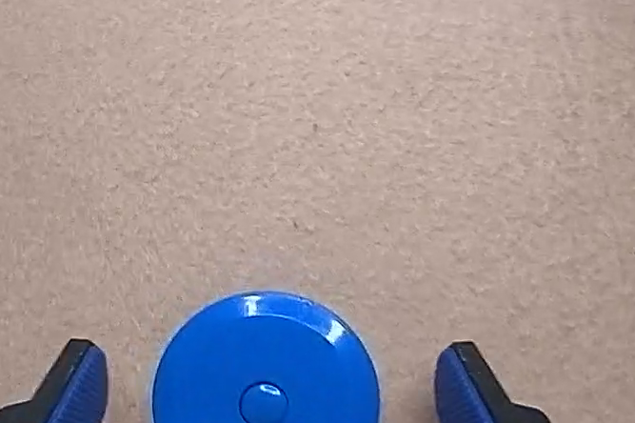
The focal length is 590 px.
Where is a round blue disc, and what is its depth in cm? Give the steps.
Location: (267, 406)
Edge pixels: (151, 403), (379, 403)
Span in pixels = 379 - 151 = 228 px
True span: about 4.9 cm
Depth = focal length * true span / span in pixels = 590 * 4.9 / 228 = 12.7 cm
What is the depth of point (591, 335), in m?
0.130
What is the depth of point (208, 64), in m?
0.157
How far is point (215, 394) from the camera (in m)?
0.121
